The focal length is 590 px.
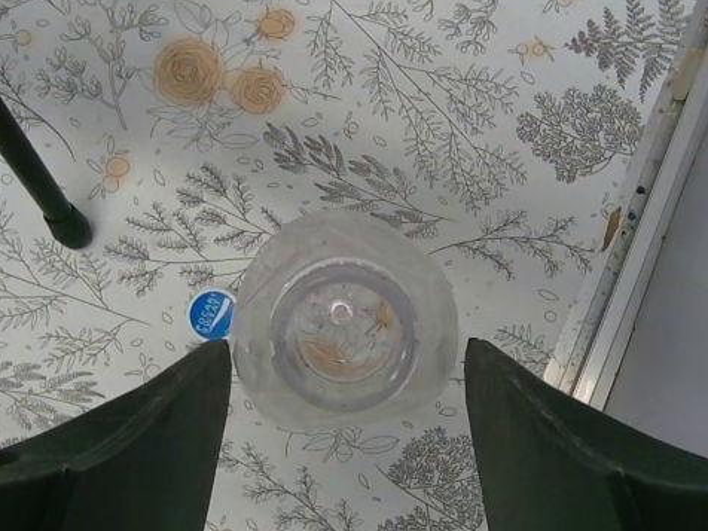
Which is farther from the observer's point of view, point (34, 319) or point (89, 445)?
point (34, 319)

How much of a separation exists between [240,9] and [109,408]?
0.943 ft

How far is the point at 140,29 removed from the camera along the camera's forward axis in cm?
32.8

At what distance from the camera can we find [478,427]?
0.14 m

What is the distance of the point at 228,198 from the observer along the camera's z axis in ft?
1.04

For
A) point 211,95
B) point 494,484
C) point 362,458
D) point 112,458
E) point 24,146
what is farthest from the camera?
point 211,95

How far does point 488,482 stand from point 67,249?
27.2 cm

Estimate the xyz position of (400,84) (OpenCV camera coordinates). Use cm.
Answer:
(2.6, -10.0, 32.4)

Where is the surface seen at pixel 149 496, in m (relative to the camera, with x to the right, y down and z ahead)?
(-0.032, 0.036, 0.089)

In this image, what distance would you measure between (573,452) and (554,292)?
0.25m

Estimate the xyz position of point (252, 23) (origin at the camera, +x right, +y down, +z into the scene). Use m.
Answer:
(-0.057, -0.136, 0.328)

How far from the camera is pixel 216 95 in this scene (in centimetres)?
32.4

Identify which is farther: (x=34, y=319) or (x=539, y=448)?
(x=34, y=319)

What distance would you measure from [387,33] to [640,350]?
225 millimetres

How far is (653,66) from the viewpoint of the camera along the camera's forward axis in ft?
1.06

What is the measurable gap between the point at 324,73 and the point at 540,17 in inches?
4.92

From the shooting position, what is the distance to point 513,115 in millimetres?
322

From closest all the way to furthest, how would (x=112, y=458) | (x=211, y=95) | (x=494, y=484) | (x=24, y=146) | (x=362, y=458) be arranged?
1. (x=112, y=458)
2. (x=494, y=484)
3. (x=24, y=146)
4. (x=362, y=458)
5. (x=211, y=95)

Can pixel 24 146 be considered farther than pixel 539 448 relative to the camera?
Yes

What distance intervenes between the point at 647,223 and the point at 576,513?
0.998 feet

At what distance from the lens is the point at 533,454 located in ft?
0.30

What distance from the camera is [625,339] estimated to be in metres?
0.33

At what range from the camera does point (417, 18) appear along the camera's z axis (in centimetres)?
32.8
